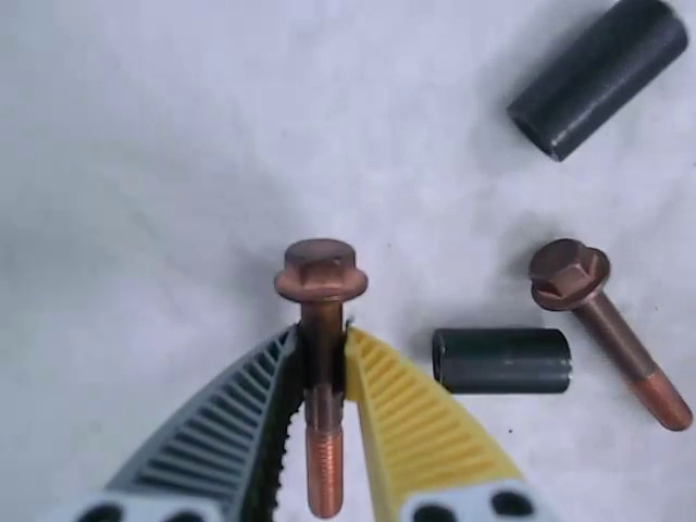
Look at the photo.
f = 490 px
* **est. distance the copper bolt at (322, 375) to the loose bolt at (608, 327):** 79 mm.
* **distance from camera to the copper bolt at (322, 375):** 122 mm.
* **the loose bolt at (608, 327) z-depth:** 134 mm.
